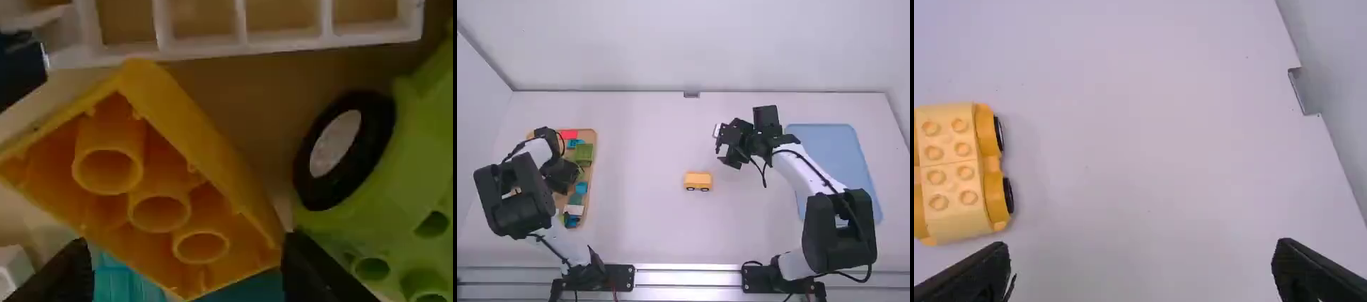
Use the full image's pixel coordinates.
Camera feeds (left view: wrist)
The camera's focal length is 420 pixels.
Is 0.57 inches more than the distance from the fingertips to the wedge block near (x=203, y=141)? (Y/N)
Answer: N
